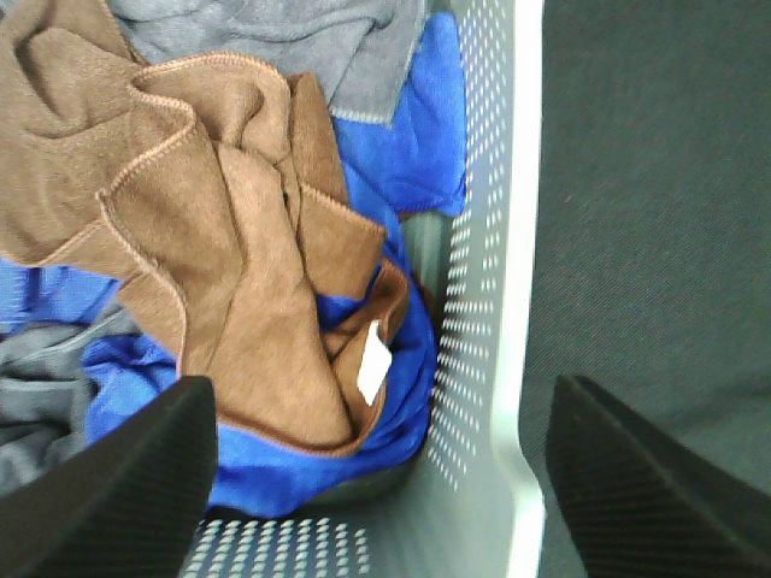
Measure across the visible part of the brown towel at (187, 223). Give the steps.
Real size ~ 14.2 cm
Endpoints: (149, 332), (248, 57)
Apparent size = sqrt((248 - 149)**2 + (332 - 57)**2) = 292 px
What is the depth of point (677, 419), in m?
0.41
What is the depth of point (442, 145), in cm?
34.3
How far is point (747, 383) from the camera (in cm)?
41.2
